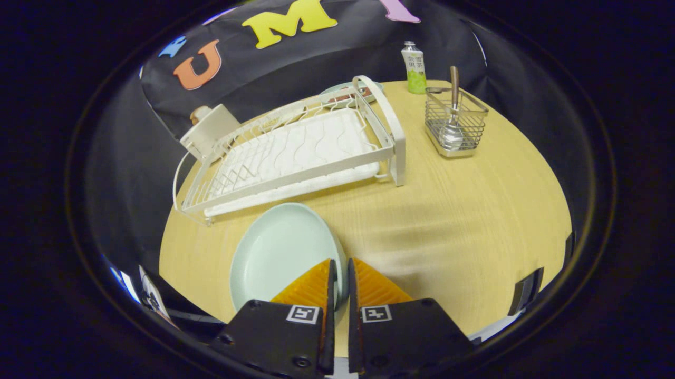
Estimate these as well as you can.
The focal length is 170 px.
depth from camera for the white dish rack at [295, 152]
[centimeters] Answer: 32.7
Depth to the pale mint plate at [279, 252], please. [centimeters] Answer: 19.8
I'd like to know which is nearer the camera: the wooden table at [464, 226] or the metal spoon at [452, 123]. Answer: wooden table
